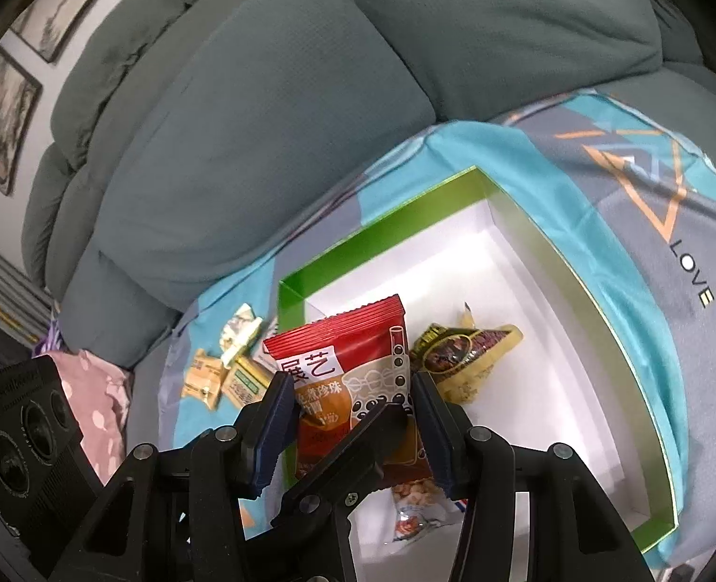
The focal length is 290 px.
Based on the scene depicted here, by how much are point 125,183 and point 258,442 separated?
1.819 ft

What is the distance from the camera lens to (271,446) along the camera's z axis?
0.257 ft

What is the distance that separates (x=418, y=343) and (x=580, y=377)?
11.6 cm

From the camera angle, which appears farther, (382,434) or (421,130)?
(421,130)

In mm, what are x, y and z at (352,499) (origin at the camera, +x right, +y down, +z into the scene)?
(-1, 62, 71)

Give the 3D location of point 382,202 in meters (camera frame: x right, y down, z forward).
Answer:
(0.031, -0.112, 0.358)

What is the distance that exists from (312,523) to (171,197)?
48.7 centimetres

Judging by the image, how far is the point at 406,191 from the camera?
34.1 cm

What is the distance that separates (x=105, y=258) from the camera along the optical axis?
0.481 metres

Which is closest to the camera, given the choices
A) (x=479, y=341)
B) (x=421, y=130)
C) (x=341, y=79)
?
(x=479, y=341)

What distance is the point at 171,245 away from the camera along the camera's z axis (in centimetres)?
44.1

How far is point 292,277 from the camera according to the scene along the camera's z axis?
0.254 metres

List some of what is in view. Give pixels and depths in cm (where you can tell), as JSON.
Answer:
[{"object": "red snack packet", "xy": [348, 381], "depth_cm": 11.4}, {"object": "open green-rimmed white box", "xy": [492, 189], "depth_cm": 19.1}, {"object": "pink spotted cloth", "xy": [97, 396]}, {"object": "small clear-ended packet", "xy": [414, 505]}, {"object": "yellow-black packet", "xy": [467, 352], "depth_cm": 15.7}]

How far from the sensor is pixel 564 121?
10.21 inches

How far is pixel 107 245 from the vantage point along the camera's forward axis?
1.477 feet

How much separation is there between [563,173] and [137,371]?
0.945 meters

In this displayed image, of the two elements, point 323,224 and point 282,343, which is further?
point 323,224

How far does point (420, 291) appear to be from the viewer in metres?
0.252
